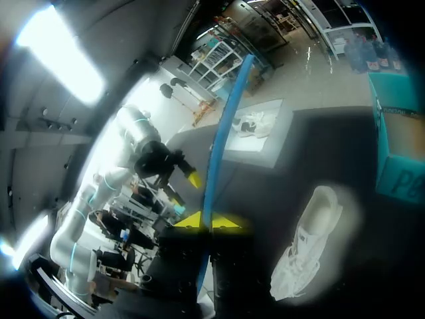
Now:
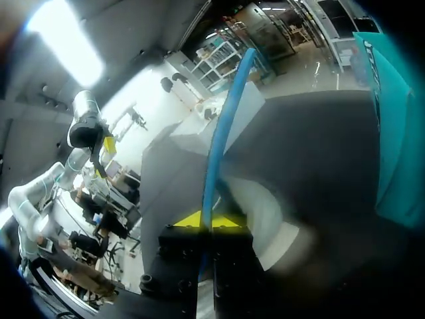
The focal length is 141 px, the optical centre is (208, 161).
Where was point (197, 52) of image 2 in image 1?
[192, 54]
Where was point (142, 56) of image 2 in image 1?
[137, 66]
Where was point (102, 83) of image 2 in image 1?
[103, 98]
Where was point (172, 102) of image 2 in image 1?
[174, 107]
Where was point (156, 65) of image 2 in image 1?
[152, 73]
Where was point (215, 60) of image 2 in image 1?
[212, 60]
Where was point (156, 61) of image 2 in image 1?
[152, 69]
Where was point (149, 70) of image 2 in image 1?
[146, 78]
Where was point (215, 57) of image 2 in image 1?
[211, 58]
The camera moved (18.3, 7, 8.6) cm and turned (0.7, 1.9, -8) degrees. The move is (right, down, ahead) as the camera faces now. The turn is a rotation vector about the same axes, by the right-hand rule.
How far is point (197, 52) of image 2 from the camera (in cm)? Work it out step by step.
Match in image 1: (192, 54)
Lens distortion: too large to triangulate
Depth: about 309.8 cm
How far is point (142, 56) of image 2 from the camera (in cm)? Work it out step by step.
Match in image 1: (137, 66)
Lens distortion: too large to triangulate
Depth: about 340.8 cm
